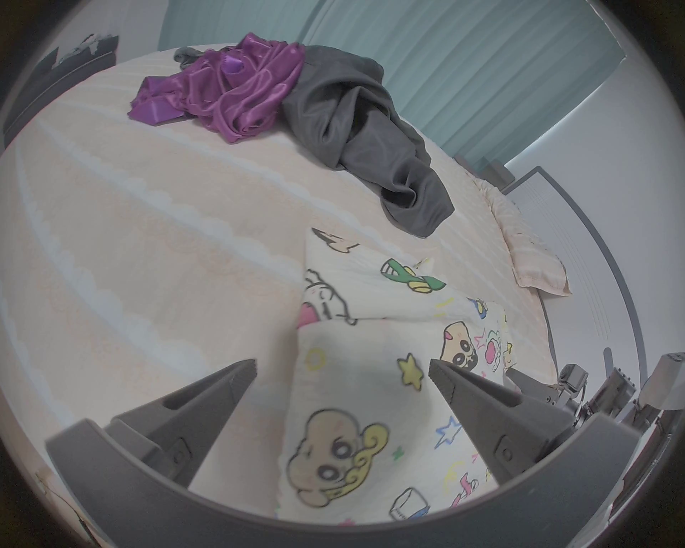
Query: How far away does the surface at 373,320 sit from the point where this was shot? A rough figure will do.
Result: That's 10 cm.
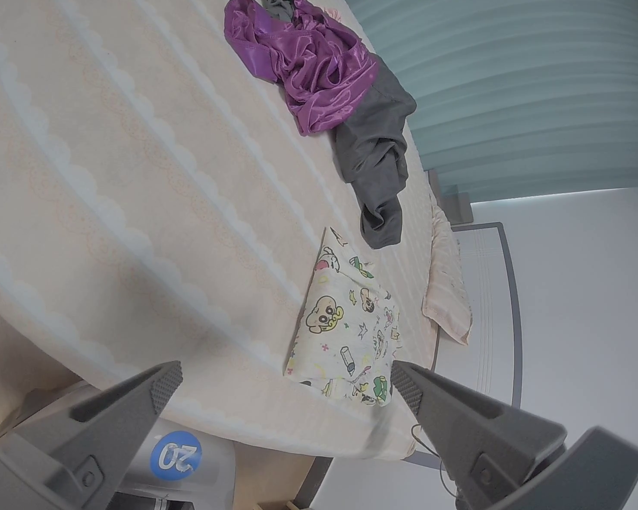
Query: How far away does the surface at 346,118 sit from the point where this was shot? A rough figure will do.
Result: That's 31 cm.
